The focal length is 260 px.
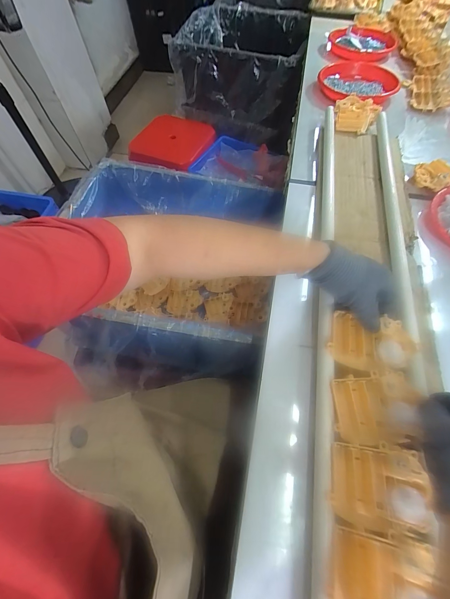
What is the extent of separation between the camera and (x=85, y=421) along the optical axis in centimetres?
19.2

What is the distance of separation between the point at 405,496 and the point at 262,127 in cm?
121.9

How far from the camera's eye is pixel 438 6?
88.7 cm

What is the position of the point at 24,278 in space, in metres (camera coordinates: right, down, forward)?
(-0.143, -0.015, 0.187)

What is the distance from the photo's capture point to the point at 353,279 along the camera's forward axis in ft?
0.906

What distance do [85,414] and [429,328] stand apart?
41.0cm

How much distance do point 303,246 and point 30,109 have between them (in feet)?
6.000

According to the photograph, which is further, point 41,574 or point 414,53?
point 414,53

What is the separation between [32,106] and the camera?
1.365 meters

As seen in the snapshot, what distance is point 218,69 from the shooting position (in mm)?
1035

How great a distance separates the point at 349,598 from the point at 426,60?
1099 millimetres

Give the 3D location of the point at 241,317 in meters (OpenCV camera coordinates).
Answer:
(0.044, 0.047, 0.693)

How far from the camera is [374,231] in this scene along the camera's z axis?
43.3 cm

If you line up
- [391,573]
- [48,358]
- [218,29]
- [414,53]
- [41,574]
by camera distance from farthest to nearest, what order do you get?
[218,29], [414,53], [391,573], [48,358], [41,574]

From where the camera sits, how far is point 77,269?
0.214 meters

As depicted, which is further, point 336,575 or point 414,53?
point 414,53

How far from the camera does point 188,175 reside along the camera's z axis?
63.8 cm

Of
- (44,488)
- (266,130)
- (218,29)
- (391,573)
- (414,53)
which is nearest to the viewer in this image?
(44,488)

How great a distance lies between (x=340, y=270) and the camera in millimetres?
274

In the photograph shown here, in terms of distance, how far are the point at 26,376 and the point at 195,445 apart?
0.298 meters

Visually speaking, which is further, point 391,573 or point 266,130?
point 266,130

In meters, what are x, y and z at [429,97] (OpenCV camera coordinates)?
(0.476, -0.470, 0.610)

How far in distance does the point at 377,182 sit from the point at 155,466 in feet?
1.869
